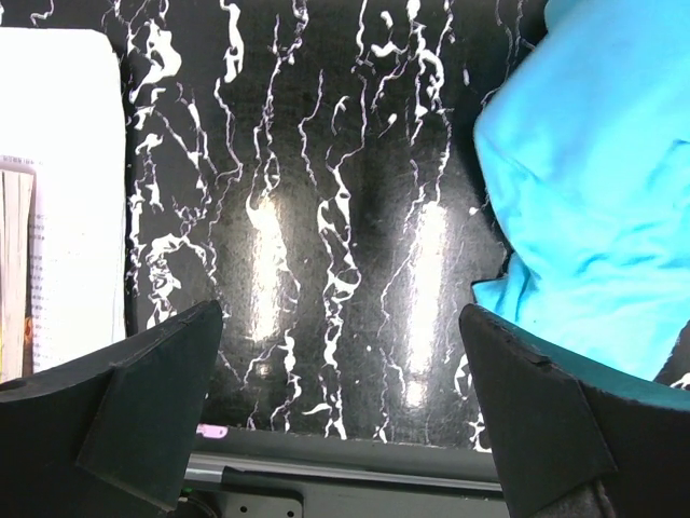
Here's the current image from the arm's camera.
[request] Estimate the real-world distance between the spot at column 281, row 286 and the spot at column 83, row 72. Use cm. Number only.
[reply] 21
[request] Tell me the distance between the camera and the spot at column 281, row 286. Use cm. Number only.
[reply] 33
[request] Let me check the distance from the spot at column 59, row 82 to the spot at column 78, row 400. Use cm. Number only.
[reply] 32
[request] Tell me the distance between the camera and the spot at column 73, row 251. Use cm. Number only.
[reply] 33
